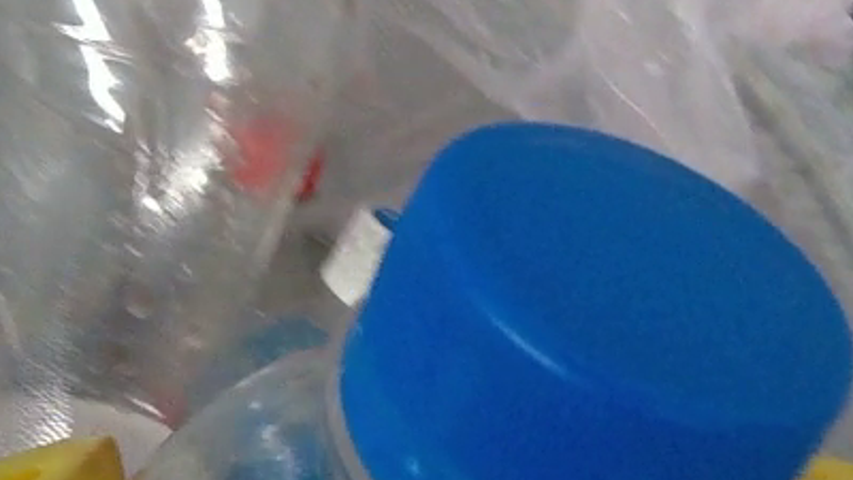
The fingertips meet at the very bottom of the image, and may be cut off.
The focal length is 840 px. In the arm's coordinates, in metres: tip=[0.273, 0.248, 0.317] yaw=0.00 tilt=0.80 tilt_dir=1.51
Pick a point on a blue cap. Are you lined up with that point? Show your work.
Blue cap: pixel (598, 361)
Where the gripper would land if it went straight down: (400, 474)
Error right in the picture ≈ 0.011 m
Error up in the picture ≈ 0.006 m
Picture right, in the arm's axes = (cos(yaw), sin(yaw)) = (cos(0.00), sin(0.00)) = (1.000, 0.000)
Picture up, in the arm's axes = (-sin(yaw), cos(yaw)) = (0.000, 1.000)
Move = error right × picture right + error up × picture up = 0.011 × (1.000, 0.000) + 0.006 × (0.000, 1.000) = (0.011, 0.006) m
New position = tip + move = (0.273, 0.248) + (0.011, 0.006) = (0.284, 0.254) m
Length of the move = √(0.011² + 0.006²) = 0.013 m
Lined up (within 0.02 m)? 0.013 < 0.02, so yes
